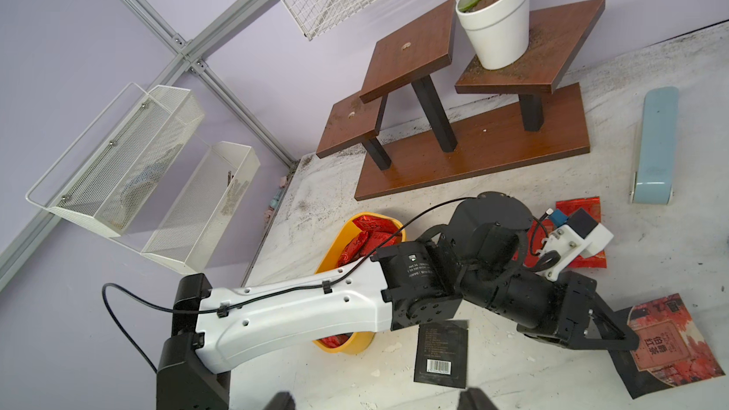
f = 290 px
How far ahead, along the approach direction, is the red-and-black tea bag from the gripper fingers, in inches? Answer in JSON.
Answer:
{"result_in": 6.6}
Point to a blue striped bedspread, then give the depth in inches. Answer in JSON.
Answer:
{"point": null, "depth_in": null}
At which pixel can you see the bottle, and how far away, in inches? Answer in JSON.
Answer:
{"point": null, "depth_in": null}
